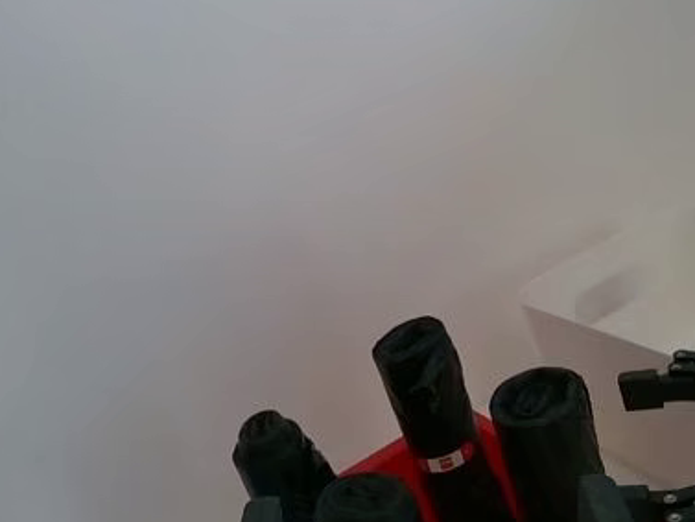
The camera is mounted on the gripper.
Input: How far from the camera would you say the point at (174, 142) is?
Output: 48.5 cm
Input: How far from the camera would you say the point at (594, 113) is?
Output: 61.6 cm
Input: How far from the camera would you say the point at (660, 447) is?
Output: 42.9 cm
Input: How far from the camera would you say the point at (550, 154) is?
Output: 60.4 cm
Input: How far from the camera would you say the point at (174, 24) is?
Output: 47.6 cm
